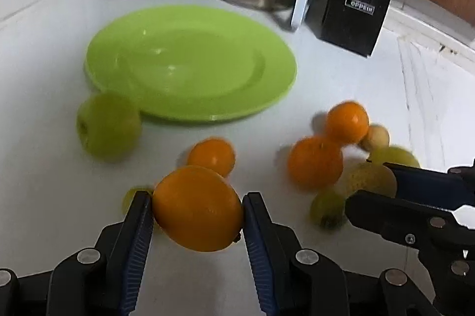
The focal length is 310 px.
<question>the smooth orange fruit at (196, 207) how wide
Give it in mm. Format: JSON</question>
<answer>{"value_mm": 36}</answer>
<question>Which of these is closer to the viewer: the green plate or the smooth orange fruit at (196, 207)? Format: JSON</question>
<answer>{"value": "smooth orange fruit"}</answer>
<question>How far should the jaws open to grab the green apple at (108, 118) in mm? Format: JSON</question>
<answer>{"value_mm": 47}</answer>
